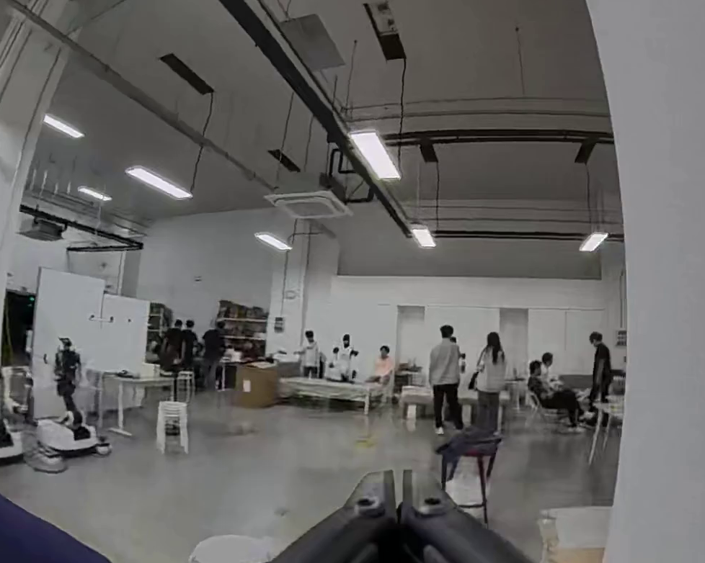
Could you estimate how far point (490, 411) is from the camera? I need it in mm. Roughly 5738mm.
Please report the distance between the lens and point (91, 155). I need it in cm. That's 848.8cm.
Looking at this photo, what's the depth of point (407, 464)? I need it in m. It's 4.499m away.
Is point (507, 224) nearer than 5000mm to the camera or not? no
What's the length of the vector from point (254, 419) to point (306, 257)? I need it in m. Just about 4.288m.
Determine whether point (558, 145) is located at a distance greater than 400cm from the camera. yes
